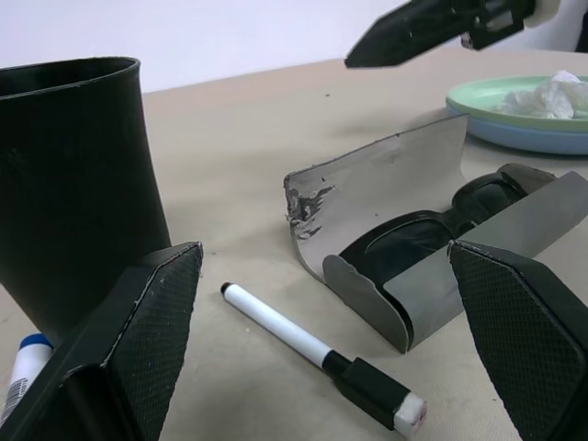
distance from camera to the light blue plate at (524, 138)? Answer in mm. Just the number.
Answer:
288
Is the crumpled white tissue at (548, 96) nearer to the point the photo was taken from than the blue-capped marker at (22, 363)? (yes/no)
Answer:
No
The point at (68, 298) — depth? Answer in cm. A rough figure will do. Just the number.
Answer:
14
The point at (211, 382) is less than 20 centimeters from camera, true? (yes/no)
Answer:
Yes
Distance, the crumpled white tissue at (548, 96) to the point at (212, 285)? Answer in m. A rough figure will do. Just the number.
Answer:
0.36
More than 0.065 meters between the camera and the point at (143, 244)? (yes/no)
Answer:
Yes
